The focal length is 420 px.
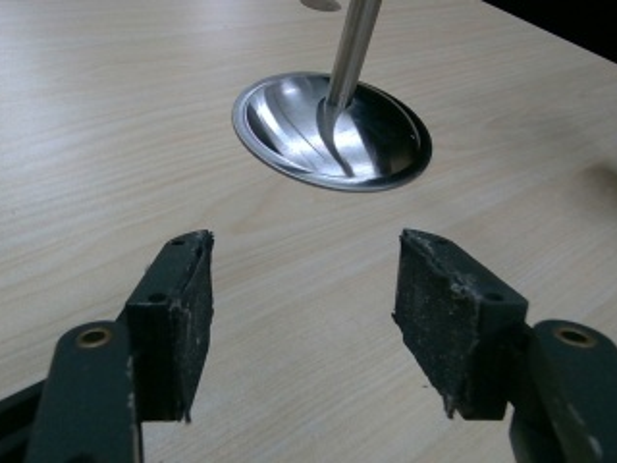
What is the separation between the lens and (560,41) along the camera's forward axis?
0.532 meters

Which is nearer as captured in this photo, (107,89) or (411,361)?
(411,361)

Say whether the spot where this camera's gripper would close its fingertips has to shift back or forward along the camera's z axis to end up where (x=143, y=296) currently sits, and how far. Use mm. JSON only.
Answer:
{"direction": "back", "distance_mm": 37}

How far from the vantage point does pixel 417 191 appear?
277mm

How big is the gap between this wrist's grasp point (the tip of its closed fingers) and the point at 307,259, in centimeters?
10.6

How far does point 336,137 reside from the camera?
0.288 metres

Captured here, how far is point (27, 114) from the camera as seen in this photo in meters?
0.255

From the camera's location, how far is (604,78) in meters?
0.473

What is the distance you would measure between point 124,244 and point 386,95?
23.6 centimetres

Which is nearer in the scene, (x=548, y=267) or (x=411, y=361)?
(x=411, y=361)

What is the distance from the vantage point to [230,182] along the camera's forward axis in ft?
0.814

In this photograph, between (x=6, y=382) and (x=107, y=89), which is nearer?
(x=6, y=382)

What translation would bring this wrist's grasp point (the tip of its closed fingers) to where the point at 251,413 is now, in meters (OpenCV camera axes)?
(-0.022, 0.063, 0.047)

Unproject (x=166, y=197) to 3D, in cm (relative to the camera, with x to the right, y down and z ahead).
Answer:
(-8.0, -1.9, 23.0)

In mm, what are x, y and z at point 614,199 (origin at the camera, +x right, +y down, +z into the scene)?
(216, -23, 315)

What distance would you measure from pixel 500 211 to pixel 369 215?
0.301 feet

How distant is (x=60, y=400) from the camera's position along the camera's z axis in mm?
58

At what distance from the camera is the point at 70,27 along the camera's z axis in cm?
34.3

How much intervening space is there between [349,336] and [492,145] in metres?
0.219

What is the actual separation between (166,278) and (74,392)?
0.028 meters

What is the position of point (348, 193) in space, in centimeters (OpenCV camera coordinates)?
(2.4, -2.3, 26.2)

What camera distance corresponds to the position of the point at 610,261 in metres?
0.267

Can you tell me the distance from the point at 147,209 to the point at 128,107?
0.103 meters

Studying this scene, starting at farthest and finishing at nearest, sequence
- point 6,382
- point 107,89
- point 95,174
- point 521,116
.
point 521,116 → point 107,89 → point 95,174 → point 6,382

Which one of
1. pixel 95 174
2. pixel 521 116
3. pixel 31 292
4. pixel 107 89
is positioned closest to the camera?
pixel 31 292

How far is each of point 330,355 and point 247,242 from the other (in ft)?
0.240

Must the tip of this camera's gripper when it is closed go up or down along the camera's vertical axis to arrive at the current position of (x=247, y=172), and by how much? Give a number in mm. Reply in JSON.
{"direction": "up", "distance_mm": 44}
